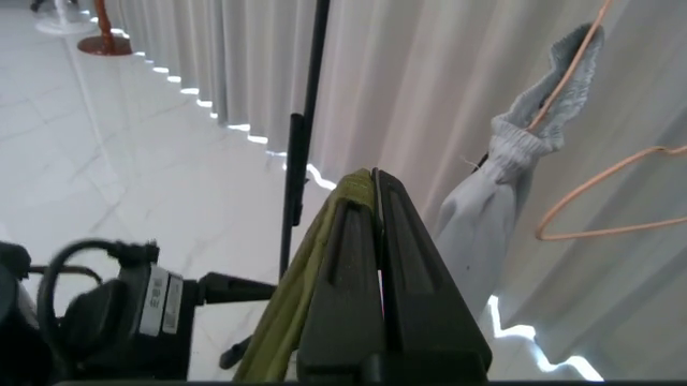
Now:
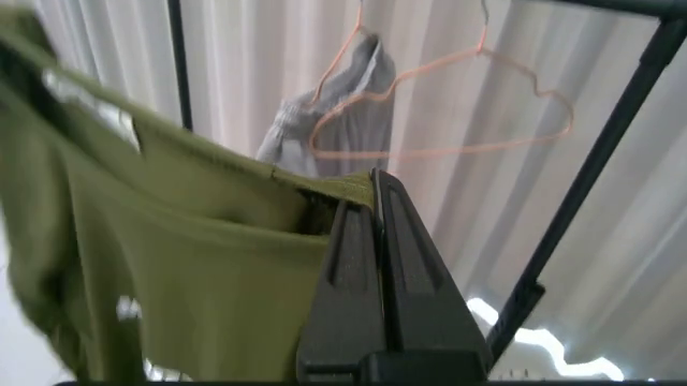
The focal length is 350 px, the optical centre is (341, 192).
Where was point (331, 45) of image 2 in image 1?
[475, 30]
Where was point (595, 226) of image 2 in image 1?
out of view
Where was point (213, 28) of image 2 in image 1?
out of view
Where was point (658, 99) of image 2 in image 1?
out of view
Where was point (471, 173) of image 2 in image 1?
[622, 213]
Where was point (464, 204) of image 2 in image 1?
[599, 247]
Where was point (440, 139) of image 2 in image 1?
[589, 164]
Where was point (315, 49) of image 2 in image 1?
[454, 33]
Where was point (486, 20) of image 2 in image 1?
out of view
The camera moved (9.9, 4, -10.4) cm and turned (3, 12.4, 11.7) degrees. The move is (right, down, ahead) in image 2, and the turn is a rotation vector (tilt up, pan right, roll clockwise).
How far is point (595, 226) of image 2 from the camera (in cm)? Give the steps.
Match in image 1: out of view, so can't triangulate
Depth by eye ≈ 104.7 cm
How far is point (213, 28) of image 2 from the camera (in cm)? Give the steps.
Match in image 1: out of view, so can't triangulate
Depth by eye ≈ 133.5 cm
